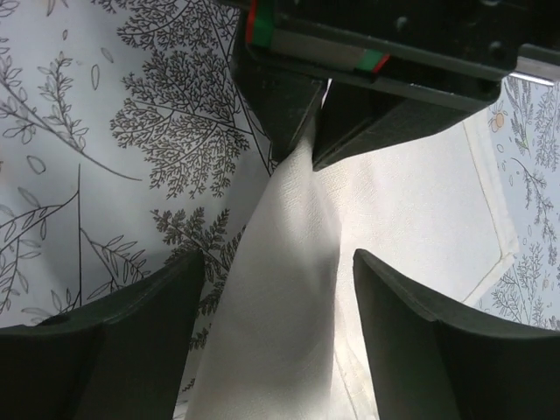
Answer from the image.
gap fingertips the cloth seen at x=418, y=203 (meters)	0.120
